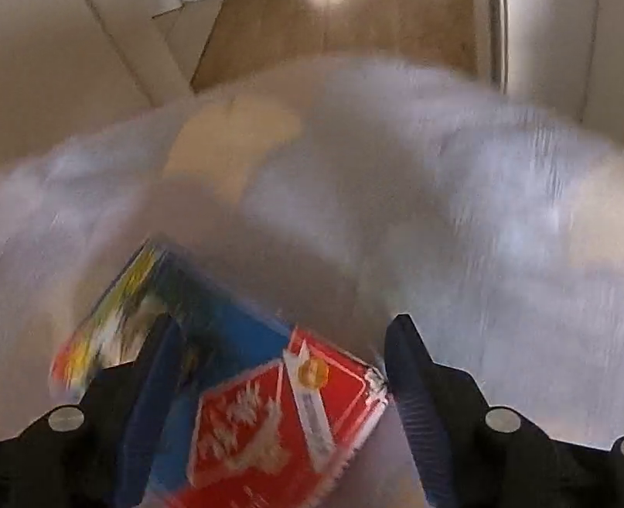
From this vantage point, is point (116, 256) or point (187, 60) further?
point (187, 60)

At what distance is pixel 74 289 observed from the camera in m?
0.174

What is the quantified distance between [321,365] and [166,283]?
0.057 metres

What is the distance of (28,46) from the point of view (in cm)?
64.6

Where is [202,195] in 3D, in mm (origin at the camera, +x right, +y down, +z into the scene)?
(-41, -22, 176)

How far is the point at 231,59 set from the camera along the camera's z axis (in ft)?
5.418

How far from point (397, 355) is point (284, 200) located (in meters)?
0.078

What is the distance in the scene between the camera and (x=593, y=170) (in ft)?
0.442

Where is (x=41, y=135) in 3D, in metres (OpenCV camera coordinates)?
(-0.459, -0.194, 0.699)

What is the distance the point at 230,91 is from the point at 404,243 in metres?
0.109

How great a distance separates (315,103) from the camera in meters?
0.180

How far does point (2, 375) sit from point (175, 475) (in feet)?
0.367

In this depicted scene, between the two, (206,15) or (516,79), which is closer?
(516,79)

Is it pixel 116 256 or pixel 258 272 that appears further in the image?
pixel 116 256

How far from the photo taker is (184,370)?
0.384ft

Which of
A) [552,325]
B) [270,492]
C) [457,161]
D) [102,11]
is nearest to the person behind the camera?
[270,492]

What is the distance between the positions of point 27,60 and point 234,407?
2.591 ft

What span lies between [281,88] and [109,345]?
122 millimetres

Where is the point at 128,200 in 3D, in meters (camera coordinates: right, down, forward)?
(-0.076, -0.022, 0.187)

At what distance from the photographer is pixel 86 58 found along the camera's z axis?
2.639ft

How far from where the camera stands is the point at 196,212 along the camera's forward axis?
17.4 cm

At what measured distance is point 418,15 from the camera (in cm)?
151.3

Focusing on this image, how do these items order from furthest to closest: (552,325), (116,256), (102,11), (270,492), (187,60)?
(187,60)
(102,11)
(116,256)
(552,325)
(270,492)
